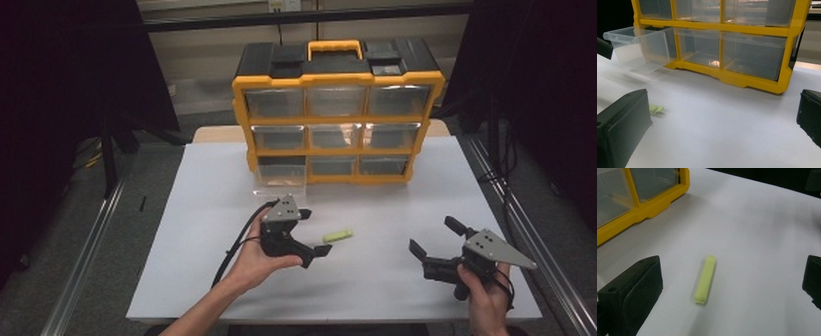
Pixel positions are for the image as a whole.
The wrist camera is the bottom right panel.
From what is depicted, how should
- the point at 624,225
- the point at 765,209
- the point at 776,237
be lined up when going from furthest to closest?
1. the point at 765,209
2. the point at 776,237
3. the point at 624,225

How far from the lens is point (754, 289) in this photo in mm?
193

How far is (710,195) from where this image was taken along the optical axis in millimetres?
358

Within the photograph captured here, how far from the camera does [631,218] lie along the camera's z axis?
0.808ft

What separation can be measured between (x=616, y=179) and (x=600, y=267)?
0.121 m

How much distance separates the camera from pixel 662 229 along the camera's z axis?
262 millimetres

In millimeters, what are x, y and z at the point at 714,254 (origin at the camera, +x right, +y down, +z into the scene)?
(9, 4, 231)

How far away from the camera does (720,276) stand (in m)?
0.204

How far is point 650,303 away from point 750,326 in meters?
0.126

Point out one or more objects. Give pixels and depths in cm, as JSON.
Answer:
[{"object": "stick", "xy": [706, 279], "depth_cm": 19.1}]

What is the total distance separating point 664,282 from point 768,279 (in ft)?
0.452

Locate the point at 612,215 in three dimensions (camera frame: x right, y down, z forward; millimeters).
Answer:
(-140, -54, 228)

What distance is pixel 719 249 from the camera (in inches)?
9.38

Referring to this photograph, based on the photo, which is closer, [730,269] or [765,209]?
[730,269]

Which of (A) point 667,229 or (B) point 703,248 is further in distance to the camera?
(A) point 667,229

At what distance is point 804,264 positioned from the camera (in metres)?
0.229

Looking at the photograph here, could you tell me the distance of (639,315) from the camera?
0.226 feet

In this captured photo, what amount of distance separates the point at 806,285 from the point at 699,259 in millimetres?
155
